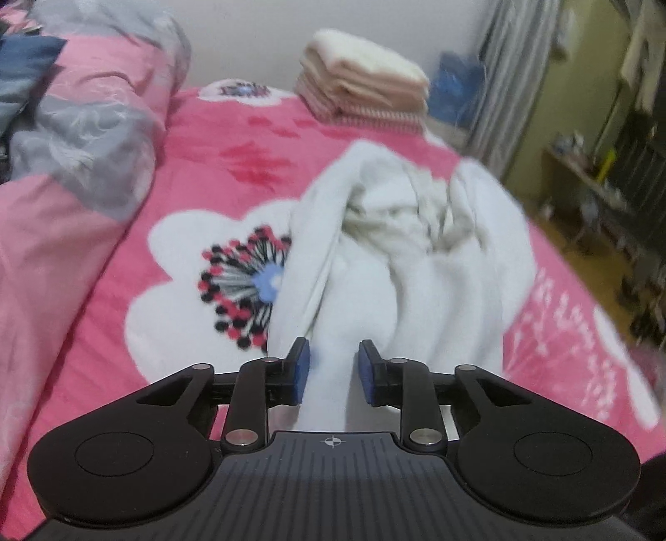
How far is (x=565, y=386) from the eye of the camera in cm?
22.4

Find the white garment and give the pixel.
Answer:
[400, 266]

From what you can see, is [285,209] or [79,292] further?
[285,209]

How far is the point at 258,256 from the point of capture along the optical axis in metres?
0.265

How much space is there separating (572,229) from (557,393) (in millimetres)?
2131

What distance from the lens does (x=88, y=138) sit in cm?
20.0

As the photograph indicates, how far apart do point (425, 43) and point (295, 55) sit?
25.77 inches

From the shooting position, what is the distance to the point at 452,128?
1.391 m

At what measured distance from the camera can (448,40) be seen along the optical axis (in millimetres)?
1185

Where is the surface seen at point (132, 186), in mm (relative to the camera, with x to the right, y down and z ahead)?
(-193, -85, 246)

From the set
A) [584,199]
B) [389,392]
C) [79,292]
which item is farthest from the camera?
[584,199]

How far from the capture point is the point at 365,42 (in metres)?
0.538

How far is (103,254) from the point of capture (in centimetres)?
20.4

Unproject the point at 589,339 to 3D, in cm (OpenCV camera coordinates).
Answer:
(29.9, 7.6, 26.7)

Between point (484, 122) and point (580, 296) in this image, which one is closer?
point (580, 296)

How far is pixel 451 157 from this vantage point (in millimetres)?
552

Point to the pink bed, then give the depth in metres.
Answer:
[200,175], 0.335 metres

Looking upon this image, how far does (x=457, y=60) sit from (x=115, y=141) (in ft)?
5.069

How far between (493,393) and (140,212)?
31.7 centimetres
